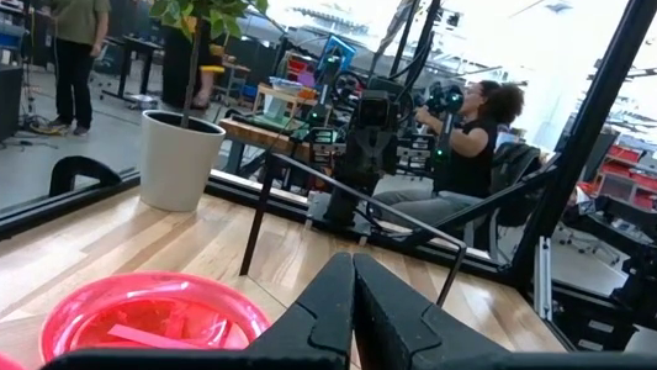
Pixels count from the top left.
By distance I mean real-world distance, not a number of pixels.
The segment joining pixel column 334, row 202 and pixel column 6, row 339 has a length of 21.2 inches.
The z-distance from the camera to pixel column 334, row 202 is 30.1 inches.
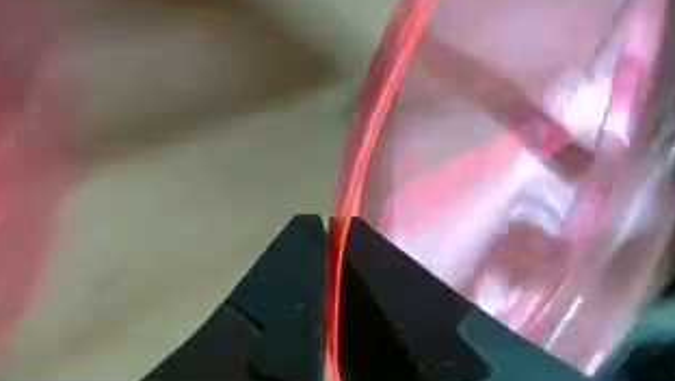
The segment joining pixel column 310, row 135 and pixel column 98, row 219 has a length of 4.5 inches.
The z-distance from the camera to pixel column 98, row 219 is 9.7 inches.
